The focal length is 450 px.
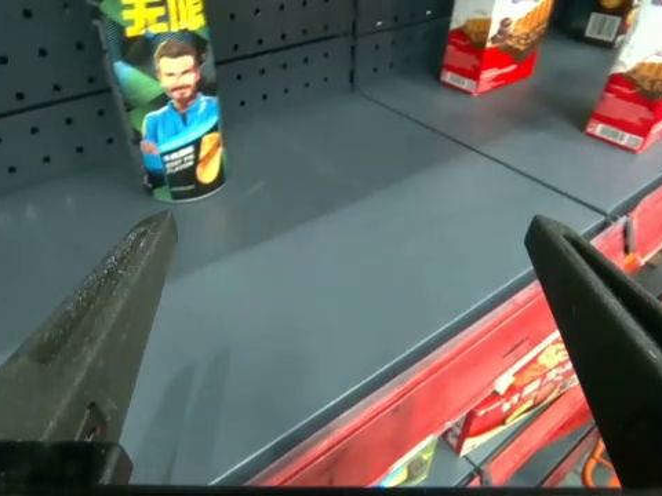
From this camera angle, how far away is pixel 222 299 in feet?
0.889

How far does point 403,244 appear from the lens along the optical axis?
318 mm

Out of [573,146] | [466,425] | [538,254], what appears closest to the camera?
[538,254]

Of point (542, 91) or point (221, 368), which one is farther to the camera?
point (542, 91)

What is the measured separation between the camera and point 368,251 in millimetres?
310

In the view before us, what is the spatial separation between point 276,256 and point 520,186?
8.51 inches

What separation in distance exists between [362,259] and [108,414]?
0.752 ft

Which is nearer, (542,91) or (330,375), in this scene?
(330,375)

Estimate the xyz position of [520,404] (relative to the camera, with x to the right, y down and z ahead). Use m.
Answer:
(0.261, 0.216, 0.628)

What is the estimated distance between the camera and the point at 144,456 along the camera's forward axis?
0.201 metres

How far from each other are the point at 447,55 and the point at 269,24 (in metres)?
0.208

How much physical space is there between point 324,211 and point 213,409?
16.8 cm

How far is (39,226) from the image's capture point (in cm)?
31.4

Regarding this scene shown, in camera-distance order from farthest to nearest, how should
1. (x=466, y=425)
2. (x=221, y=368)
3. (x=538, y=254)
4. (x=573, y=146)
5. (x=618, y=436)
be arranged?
(x=466, y=425) > (x=573, y=146) > (x=221, y=368) > (x=538, y=254) > (x=618, y=436)

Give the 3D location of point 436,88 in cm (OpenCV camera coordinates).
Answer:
(11.7, -17.7, 51.0)

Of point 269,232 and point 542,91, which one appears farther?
point 542,91

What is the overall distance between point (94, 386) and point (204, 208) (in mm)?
267

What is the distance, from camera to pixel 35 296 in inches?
10.55

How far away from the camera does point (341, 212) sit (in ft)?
1.110

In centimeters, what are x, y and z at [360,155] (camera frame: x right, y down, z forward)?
(2.6, -8.1, 39.9)

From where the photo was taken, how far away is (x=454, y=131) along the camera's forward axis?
0.441m

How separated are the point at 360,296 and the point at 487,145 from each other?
0.230 metres

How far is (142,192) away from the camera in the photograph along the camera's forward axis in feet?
1.158
